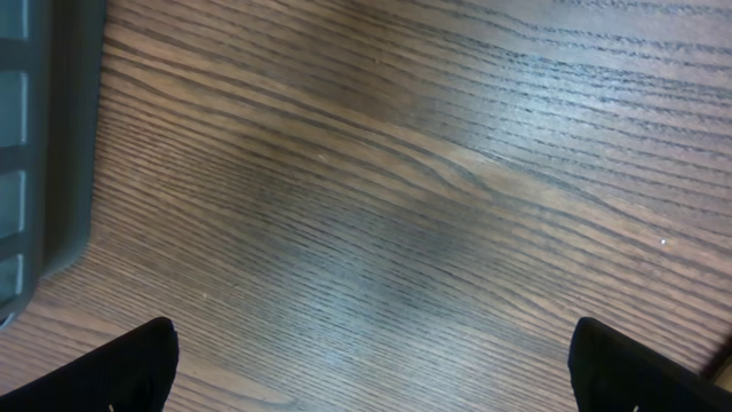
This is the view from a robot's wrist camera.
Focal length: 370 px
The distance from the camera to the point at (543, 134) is 15.1 cm.
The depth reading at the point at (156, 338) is 8.8 cm.
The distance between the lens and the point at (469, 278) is 17.2 cm.
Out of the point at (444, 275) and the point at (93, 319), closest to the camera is the point at (444, 275).
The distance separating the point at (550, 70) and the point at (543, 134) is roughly 2.5 cm.
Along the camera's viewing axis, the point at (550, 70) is 14.4 cm out.
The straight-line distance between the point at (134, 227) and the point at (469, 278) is 17.2 cm.
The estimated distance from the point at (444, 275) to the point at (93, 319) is 20.3 cm.
